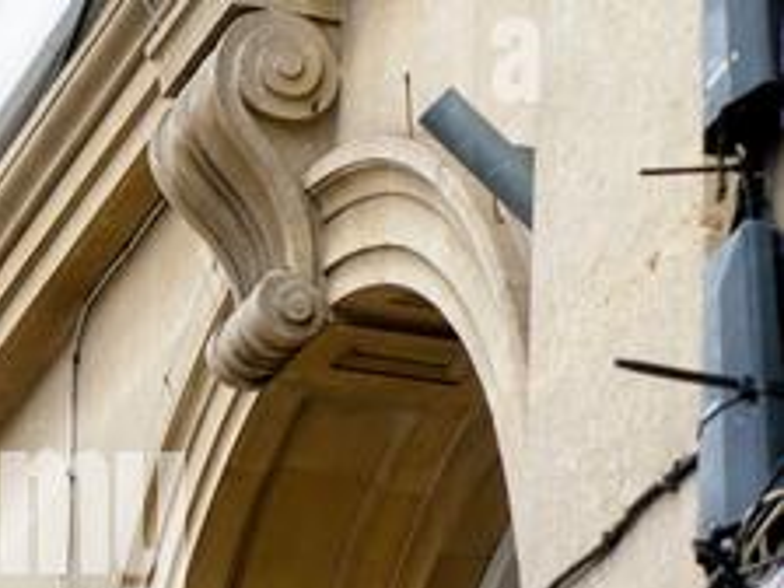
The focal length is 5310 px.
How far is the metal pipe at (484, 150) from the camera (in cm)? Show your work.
Edges: (420, 114), (533, 222)
Actual span ~ 33.7 cm
Apparent span = sqrt((533 - 420)**2 + (222 - 114)**2) = 156 px
Depth = focal length * actual span / apparent span = 5310 * 33.7 / 156 = 1147.1 cm
